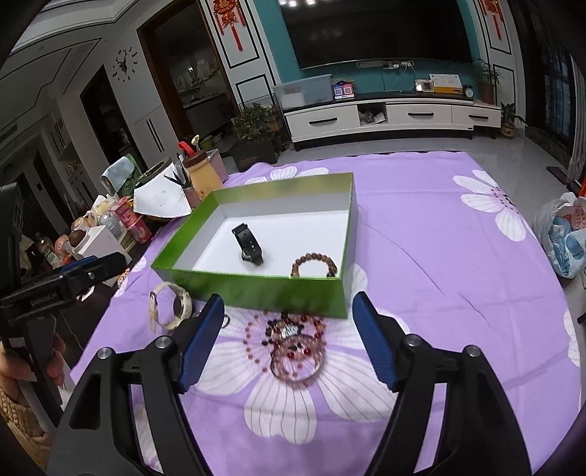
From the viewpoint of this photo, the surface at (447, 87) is 1.33 m away.
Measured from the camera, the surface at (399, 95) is 1.40 m away.
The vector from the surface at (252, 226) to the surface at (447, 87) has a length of 2.22 m.
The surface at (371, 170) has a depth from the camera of 0.47 m.
